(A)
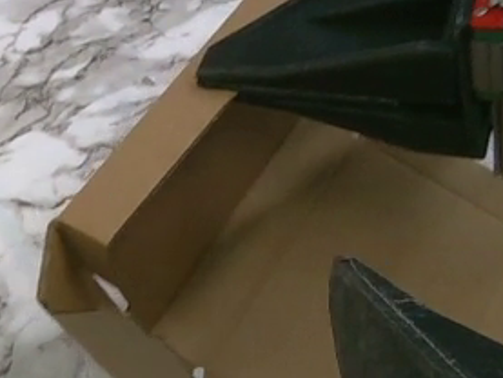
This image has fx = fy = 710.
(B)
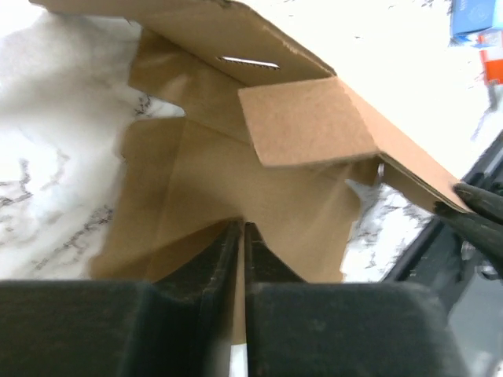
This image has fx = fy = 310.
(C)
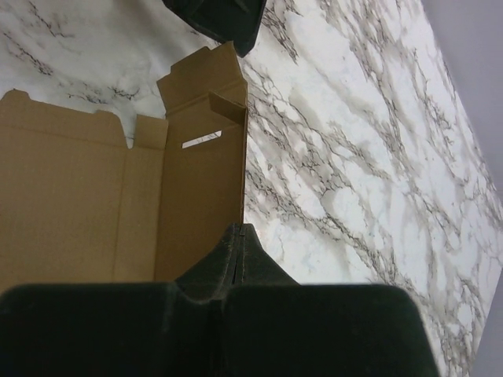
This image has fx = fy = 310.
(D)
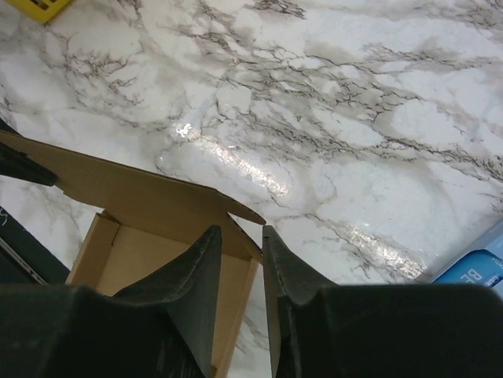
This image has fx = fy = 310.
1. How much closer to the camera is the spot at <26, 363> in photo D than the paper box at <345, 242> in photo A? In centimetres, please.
27.7 cm
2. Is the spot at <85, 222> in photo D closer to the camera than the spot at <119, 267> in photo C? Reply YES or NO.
NO
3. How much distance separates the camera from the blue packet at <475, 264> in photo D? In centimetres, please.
around 24.8 cm
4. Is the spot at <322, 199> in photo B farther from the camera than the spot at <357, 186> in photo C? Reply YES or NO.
NO
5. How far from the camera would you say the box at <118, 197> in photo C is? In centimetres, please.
around 21.1 cm
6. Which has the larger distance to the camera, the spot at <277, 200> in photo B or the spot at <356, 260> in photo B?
the spot at <356, 260> in photo B
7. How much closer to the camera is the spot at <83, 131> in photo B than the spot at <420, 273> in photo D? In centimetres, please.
16.7 cm
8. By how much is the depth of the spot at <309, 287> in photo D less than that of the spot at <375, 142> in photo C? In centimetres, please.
31.7 cm
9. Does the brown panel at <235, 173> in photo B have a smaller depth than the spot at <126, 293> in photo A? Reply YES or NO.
YES
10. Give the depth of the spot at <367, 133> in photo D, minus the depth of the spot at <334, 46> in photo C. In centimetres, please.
-5.2 cm
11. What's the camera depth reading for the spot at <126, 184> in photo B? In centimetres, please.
around 12.0 cm
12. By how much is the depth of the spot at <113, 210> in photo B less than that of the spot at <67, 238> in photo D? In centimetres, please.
22.3 cm
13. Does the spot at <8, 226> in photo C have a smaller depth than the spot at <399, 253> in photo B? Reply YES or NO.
YES
